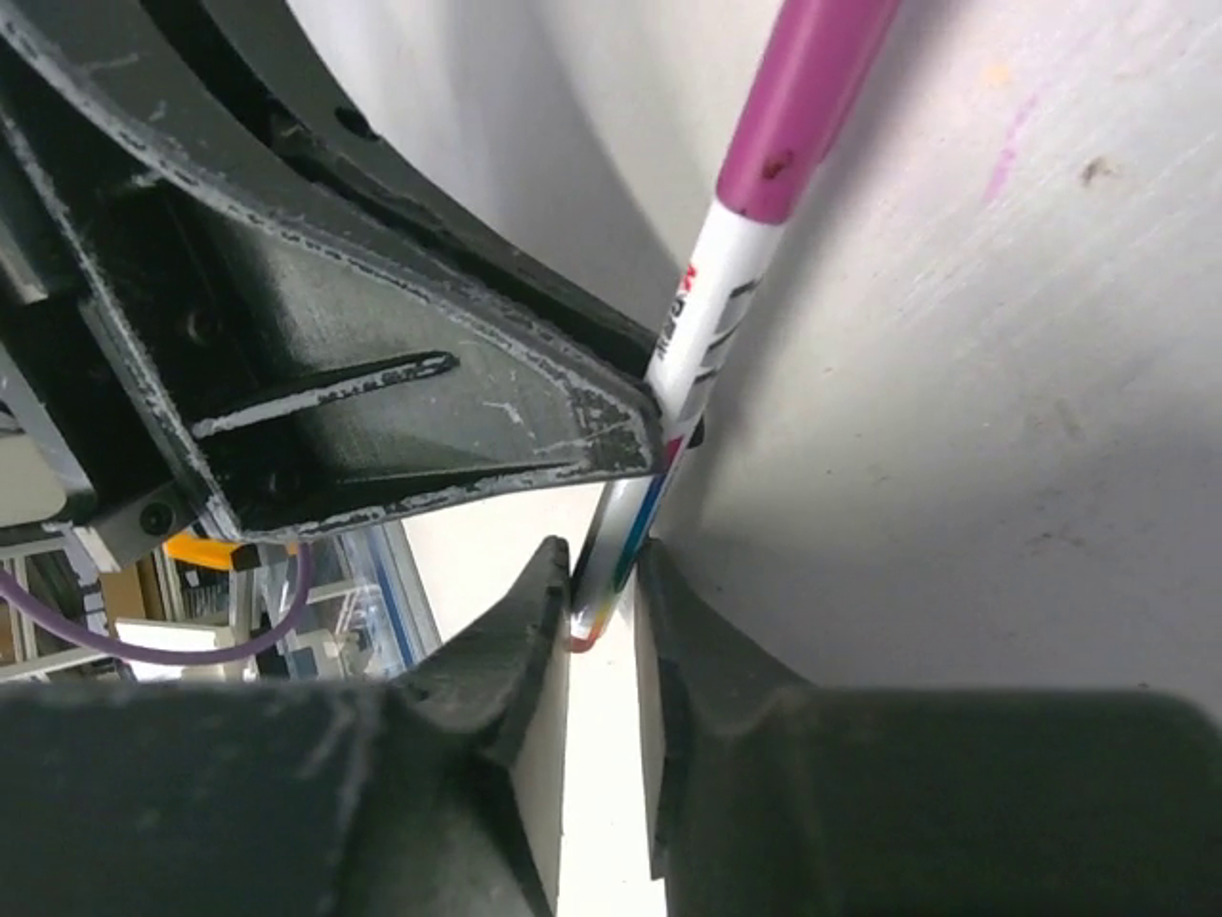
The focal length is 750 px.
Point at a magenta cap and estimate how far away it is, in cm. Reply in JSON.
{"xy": [825, 42], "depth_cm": 7.9}
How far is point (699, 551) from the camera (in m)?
0.14
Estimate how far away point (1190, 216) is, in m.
0.07
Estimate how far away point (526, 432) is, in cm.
11.8
